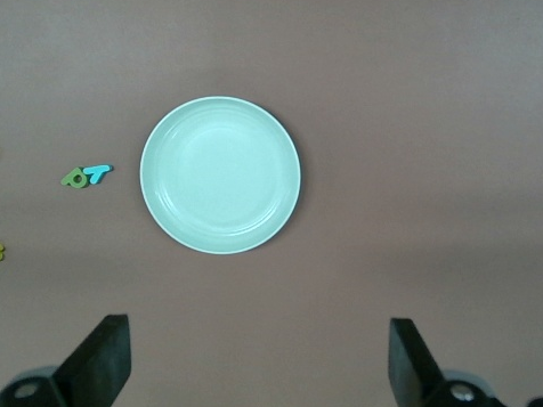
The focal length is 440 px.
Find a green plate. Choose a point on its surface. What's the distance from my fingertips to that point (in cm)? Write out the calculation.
Where the fingertips would meet: at (263, 327), depth ≈ 16.4 cm
Green plate: at (220, 174), depth ≈ 56.5 cm
Ahead = object depth − fingertip depth = 56.5 − 16.4 = 40.1 cm
Right of the fingertips ≈ -8.1 cm
Down from the fingertips ≈ -5.0 cm
Total distance = √(ahead² + right² + down²) = √(40.1² + (-8.1)² + (-5.0)²) = 41.2 cm
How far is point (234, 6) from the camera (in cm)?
54.0
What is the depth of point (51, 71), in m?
0.556
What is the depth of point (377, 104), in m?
0.553
